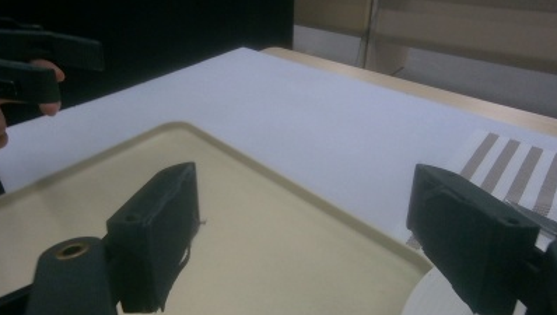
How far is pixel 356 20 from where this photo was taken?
66.77 inches

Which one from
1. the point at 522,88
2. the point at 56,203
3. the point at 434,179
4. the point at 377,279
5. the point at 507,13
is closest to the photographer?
the point at 434,179

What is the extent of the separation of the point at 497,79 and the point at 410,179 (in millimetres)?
1969

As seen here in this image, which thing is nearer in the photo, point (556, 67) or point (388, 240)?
point (388, 240)

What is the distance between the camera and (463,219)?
0.223ft

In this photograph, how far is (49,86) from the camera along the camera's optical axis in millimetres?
193

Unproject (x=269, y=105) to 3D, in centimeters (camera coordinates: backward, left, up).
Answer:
(-47.3, 1.4, 8.0)

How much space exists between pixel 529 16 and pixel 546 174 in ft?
4.403

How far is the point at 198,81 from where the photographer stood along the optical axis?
1.809 ft

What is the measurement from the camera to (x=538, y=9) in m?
1.236

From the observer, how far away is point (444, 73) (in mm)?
2036

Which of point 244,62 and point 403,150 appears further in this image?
point 244,62

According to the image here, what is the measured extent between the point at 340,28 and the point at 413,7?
406 mm

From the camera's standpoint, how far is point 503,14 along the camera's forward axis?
4.290 feet

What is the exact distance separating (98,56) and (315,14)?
1.763 metres

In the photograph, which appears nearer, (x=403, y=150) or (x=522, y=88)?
(x=403, y=150)

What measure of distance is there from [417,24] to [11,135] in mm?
1673

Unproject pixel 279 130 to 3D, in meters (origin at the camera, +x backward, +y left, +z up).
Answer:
(-0.414, -0.001, 0.036)

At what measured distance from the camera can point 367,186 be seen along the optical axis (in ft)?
1.055

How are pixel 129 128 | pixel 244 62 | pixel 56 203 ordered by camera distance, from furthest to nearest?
pixel 244 62 → pixel 129 128 → pixel 56 203

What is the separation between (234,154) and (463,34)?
4.997ft

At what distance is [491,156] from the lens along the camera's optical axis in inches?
13.89

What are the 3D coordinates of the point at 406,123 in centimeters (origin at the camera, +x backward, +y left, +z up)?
(-41.6, -17.4, 4.6)
